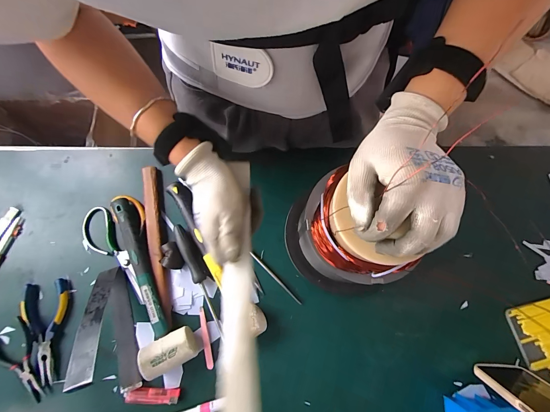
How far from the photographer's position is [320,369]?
44.5cm

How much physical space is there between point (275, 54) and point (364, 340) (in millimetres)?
436

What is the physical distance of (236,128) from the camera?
39.9 cm

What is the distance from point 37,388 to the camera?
428 millimetres

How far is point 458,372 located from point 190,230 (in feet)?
1.607

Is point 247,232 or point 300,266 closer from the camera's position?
point 247,232

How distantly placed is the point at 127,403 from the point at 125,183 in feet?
1.233

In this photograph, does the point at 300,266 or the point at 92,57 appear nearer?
the point at 92,57

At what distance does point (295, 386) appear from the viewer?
437 millimetres

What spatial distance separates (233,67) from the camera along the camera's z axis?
0.319 metres

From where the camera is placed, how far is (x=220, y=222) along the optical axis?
12.05 inches

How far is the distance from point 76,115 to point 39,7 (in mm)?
1217

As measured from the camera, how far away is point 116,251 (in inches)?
18.73

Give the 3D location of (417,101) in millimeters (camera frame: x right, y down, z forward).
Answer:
(128, -94, 252)

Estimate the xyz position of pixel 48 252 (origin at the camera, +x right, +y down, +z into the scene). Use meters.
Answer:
(-0.387, 0.079, 0.482)

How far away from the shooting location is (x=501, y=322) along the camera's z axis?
47.2 centimetres

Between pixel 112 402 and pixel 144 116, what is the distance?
1.407 feet

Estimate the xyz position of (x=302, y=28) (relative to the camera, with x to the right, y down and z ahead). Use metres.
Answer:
(0.023, -0.148, 0.234)

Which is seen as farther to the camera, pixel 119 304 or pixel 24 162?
pixel 24 162

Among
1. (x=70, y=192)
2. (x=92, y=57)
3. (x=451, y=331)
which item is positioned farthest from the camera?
(x=70, y=192)

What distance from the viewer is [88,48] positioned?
0.278m

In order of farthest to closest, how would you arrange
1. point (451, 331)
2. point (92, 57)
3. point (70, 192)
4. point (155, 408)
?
point (70, 192), point (451, 331), point (155, 408), point (92, 57)

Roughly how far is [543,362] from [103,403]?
0.688 m
